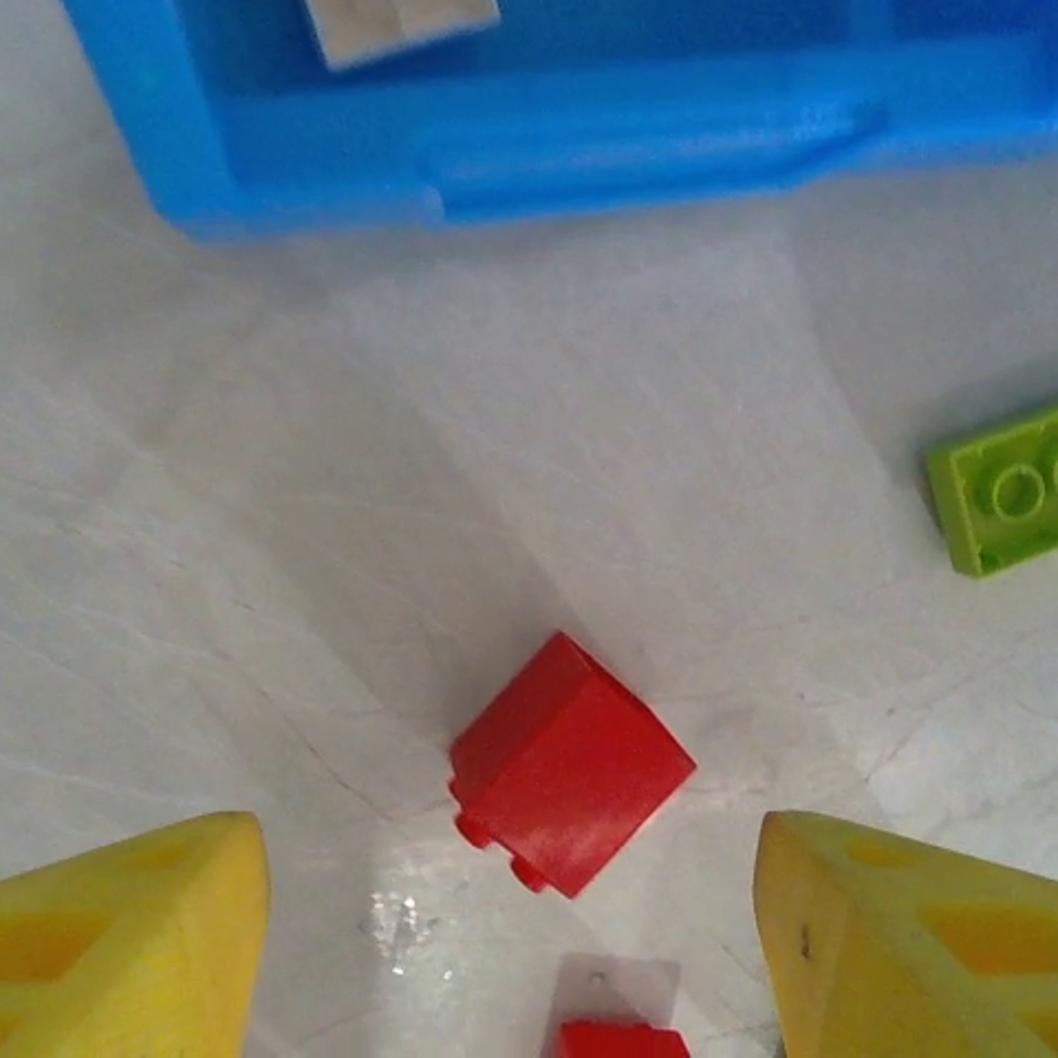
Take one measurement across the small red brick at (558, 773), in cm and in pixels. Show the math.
Physical size ≈ 4.2 cm
Opposite edges: (487, 707), (629, 839)
Size in the image = √((629 − 487)² + (839 − 707)²) = 194 px
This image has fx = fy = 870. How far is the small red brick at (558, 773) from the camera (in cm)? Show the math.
Distance = focal length × physical size ÷ size in the image = 870 × 4.2 ÷ 194 = 18.8 cm
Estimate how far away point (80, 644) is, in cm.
18.4
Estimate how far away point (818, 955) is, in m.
0.076
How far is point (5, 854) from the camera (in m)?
0.190
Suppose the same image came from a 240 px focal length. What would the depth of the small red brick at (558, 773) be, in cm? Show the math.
Distance = focal length × physical size ÷ size in the image = 240 × 4.2 ÷ 194 = 5.2 cm
